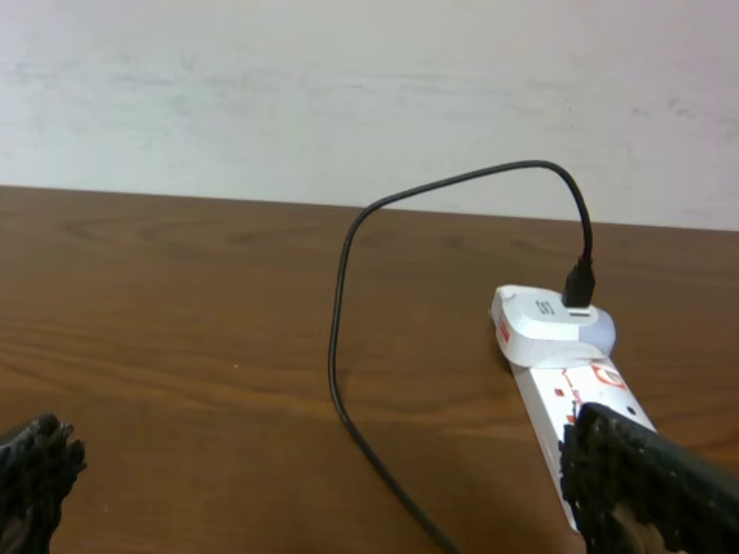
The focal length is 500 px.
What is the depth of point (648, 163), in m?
0.552
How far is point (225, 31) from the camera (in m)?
0.534
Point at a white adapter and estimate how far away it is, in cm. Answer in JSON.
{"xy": [556, 339], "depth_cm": 32.7}
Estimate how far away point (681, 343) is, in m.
0.392
